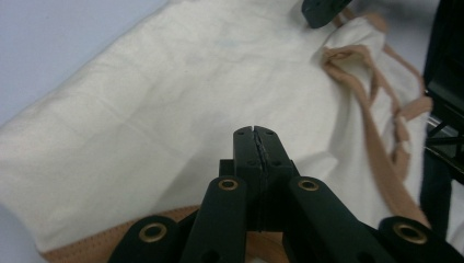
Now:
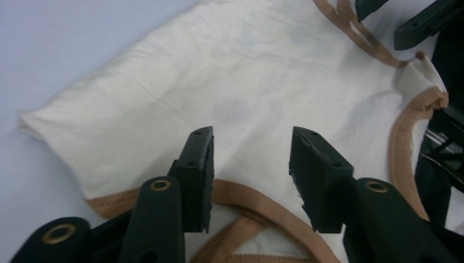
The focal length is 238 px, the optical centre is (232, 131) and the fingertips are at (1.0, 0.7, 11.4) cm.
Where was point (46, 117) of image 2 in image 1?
out of view
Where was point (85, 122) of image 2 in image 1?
[38, 156]
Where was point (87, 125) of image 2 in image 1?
[39, 160]
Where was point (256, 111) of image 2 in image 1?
[239, 123]
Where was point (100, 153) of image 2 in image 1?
[57, 193]
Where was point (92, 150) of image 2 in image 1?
[47, 190]
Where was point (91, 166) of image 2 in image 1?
[44, 211]
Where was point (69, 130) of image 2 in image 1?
[16, 171]
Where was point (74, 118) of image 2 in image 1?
[24, 154]
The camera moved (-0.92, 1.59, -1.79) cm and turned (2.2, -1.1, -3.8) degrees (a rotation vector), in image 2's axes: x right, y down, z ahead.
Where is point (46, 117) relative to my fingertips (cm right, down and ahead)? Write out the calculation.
In image 1: out of view, so can't triangulate
Depth by eye ≈ 11.7 cm
Right of the camera = (x − centre x) × depth ÷ focal length = (46 − 232) × 11.7 ÷ 238 = -9.1 cm
Down from the camera = (y − centre y) × depth ÷ focal length = (117 − 131) × 11.7 ÷ 238 = -0.7 cm
From the fingertips = (right, down, depth) − fingertips = (-9.1, -0.7, 11.7) − (1.0, 0.7, 11.4) = (-10.1, -1.4, 0.3) cm
Is that point where the fingertips would close? no
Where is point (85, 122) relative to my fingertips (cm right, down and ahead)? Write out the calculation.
In image 1: (38, 156)
Lens distortion: small
Corrected for the turn = (38, 156) rotated by (-2.2, 1.1, 3.8) degrees = (43, 152)
Shift in x = 43 − 85 = -42 px
Pixels from centre = 43 − 232 = -189 px
Depth = (focal length × move right − pixels from centre × move ahead) ÷ shift = (238 × (-0.92) − (-189) × (-1.79)) ÷ (-42) = (-218.96 − 338.31) ÷ (-42) = -557.27 ÷ (-42) = 13.3 cm
Right of the camera = (x − centre x) × depth ÷ focal length = (85 − 232) × 13.3 ÷ 238 = -8.2 cm
Down from the camera = (y − centre y) × depth ÷ focal length = (122 − 131) × 13.3 ÷ 238 = -0.5 cm
From the fingertips = (right, down, depth) − fingertips = (-8.2, -0.5, 13.3) − (1.0, 0.7, 11.4) = (-9.2, -1.2, 1.9) cm
Is that point where the fingertips would close? no
